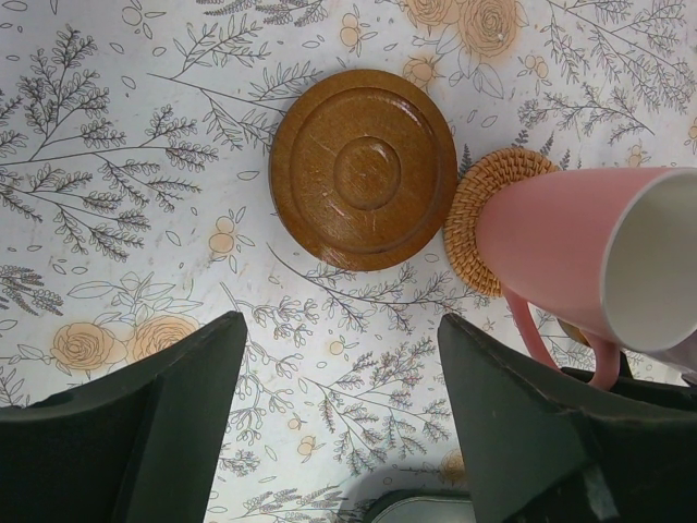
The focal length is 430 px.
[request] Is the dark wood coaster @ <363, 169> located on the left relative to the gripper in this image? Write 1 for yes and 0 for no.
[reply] 0
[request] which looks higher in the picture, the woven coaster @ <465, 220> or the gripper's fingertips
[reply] the woven coaster @ <465, 220>
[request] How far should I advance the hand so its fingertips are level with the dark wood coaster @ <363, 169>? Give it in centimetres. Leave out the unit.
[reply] 11.2
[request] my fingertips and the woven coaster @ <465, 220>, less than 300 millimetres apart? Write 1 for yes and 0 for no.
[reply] 1
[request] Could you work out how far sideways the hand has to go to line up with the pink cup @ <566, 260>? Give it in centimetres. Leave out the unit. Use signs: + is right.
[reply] 9.9
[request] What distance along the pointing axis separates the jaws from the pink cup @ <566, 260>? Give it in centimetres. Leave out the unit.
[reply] 3.9
